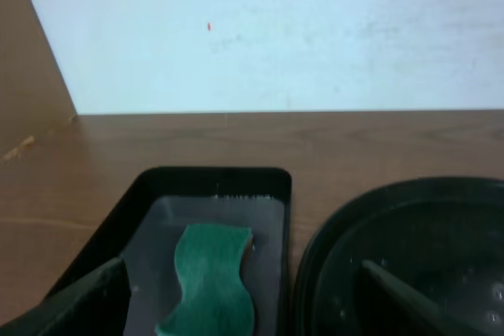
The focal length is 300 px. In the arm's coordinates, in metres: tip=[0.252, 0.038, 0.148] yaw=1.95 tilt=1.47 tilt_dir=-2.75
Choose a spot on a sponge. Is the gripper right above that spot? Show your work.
Sponge: at (213, 313)
Where the gripper would land: below the picture
Gap right in the picture ≈ -0.031 m
Gap up in the picture ≈ 0.069 m
Picture right, in the arm's axes = (cos(yaw), sin(yaw)) = (cos(1.95), sin(1.95)) = (-0.370, 0.929)
Picture up, in the arm's axes = (-sin(yaw), cos(yaw)) = (-0.929, -0.370)
Move = gap right · picture right + gap up · picture up = -0.031 · (-0.370, 0.929) + 0.069 · (-0.929, -0.370) = (-0.053, -0.054) m
Target = tip + move = (0.252, 0.038) + (-0.053, -0.054) = (0.199, -0.016) m
Length of the move = √((-0.053)² + (-0.054)²) = 0.076 m
Lined up (within 0.02 m)? 0.076 ≥ 0.02, so no
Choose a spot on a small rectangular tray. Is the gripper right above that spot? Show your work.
Small rectangular tray: at (177, 196)
Where the gripper would land: below the picture
Gap right in the picture ≈ -0.097 m
Gap up in the picture ≈ 0.256 m
Picture right, in the arm's axes = (cos(yaw), sin(yaw)) = (cos(1.95), sin(1.95)) = (-0.370, 0.929)
Picture up, in the arm's axes = (-sin(yaw), cos(yaw)) = (-0.929, -0.370)
Move = gap right · picture right + gap up · picture up = -0.097 · (-0.370, 0.929) + 0.256 · (-0.929, -0.370) = (-0.202, -0.185) m
Target = tip + move = (0.252, 0.038) + (-0.202, -0.185) = (0.050, -0.147) m
Length of the move = √((-0.202)² + (-0.185)²) = 0.274 m
Lined up (within 0.02 m)? 0.274 ≥ 0.02, so no
